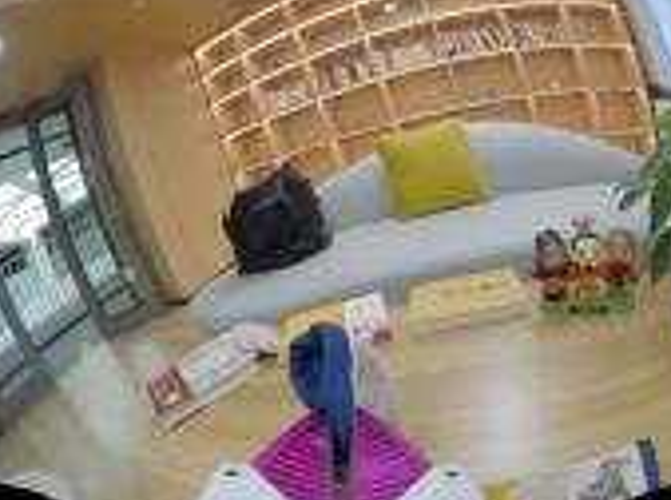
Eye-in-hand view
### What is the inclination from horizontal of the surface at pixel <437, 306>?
3°

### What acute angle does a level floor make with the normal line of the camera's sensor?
16°

